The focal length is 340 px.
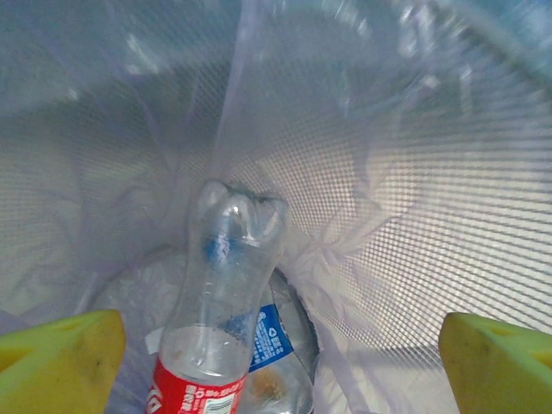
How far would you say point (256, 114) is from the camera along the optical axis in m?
0.161

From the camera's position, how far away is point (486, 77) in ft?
0.320

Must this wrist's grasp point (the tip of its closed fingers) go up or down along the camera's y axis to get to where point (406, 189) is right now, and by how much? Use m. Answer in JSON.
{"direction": "up", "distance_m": 0.042}

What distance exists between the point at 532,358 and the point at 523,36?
0.080m

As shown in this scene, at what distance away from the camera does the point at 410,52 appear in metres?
0.109

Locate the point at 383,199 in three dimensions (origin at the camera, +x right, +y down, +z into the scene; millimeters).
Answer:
(51, -3, 159)

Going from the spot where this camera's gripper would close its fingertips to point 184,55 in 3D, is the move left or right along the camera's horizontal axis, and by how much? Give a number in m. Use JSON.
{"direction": "left", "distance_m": 0.038}

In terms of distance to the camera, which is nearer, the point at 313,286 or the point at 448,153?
the point at 448,153

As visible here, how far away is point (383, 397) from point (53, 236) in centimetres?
22.1

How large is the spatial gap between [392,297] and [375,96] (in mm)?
112

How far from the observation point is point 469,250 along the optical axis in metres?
0.136

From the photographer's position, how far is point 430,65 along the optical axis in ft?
0.352

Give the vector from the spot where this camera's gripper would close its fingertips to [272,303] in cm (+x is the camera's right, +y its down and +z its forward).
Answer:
(-0.4, 5.0, 20.1)

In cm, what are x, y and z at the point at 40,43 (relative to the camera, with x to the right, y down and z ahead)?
(-8.0, -5.5, 11.3)

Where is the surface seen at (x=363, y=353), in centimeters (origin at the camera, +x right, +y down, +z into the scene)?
(5.7, 9.6, 21.9)

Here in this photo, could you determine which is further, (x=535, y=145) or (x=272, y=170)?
(x=272, y=170)

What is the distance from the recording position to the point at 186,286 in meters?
0.217

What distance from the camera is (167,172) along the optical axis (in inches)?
7.95

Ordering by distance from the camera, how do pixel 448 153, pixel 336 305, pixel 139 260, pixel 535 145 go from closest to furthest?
pixel 535 145
pixel 448 153
pixel 336 305
pixel 139 260

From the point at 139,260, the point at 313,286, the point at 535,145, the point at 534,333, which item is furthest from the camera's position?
the point at 139,260

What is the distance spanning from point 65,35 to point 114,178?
0.292 ft

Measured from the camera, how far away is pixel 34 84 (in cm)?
12.3

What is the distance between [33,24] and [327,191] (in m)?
0.141

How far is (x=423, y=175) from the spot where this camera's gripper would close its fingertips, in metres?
0.087

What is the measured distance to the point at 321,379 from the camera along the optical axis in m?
0.298

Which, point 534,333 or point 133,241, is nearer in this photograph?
point 534,333

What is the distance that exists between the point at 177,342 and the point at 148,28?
170mm
